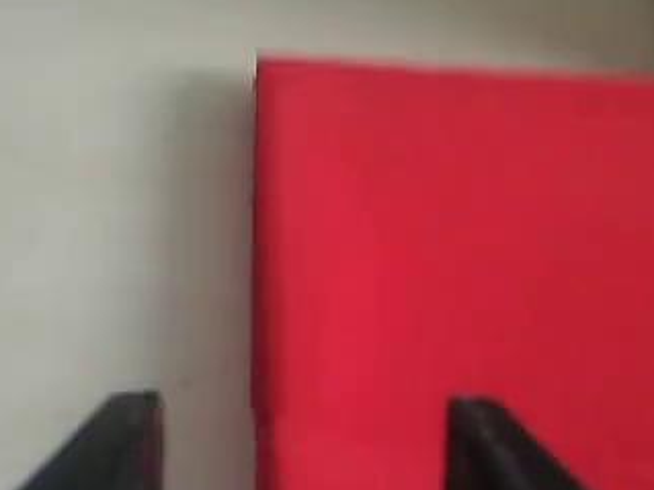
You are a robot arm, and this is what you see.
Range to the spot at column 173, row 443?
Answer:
It's 25.4 cm away.
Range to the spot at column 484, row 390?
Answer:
It's 25.6 cm away.
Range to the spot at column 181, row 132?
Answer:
It's 31.8 cm away.
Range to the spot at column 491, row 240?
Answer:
It's 27.8 cm away.
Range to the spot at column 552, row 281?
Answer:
It's 27.5 cm away.
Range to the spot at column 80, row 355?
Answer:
It's 26.5 cm away.
